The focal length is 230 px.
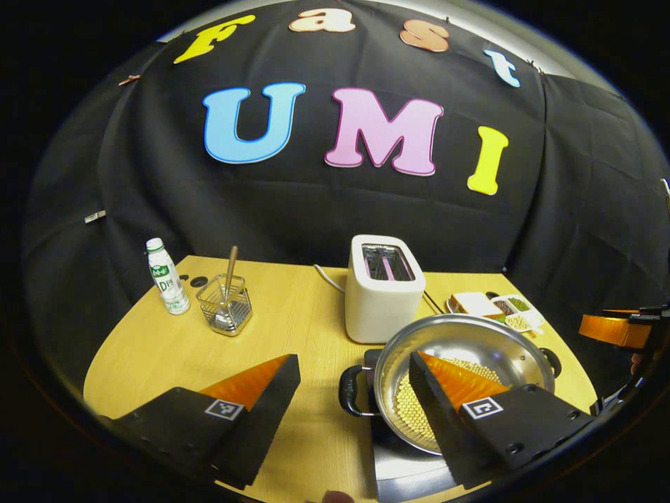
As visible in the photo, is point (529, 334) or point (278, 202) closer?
point (529, 334)

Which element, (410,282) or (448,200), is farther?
(448,200)

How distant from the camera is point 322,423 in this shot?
0.245 m

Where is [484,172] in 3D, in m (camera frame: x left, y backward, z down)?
(-0.528, -0.638, -0.331)

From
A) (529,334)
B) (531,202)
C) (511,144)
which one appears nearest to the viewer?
(529,334)

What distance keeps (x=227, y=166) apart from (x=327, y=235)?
1.422 ft

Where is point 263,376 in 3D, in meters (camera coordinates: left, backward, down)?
(0.044, -0.109, 0.083)

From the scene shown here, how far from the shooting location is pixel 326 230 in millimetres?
761

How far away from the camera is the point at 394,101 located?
1.744ft

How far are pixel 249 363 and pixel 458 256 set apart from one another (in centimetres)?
83.8

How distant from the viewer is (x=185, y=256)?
0.748 m

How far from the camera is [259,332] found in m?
0.423

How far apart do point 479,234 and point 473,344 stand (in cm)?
65.8

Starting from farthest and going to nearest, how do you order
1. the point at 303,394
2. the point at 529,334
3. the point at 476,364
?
the point at 529,334 > the point at 303,394 > the point at 476,364

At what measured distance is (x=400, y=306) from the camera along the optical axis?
351 mm

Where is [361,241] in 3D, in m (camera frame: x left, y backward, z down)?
(-0.056, -0.485, -0.025)

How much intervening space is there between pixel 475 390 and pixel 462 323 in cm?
24.0

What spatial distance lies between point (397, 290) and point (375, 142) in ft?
1.721

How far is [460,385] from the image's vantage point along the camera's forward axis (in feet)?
0.280

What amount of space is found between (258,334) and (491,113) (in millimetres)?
1051

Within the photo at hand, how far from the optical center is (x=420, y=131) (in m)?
0.582

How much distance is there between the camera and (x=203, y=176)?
0.614m

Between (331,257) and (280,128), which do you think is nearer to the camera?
(280,128)
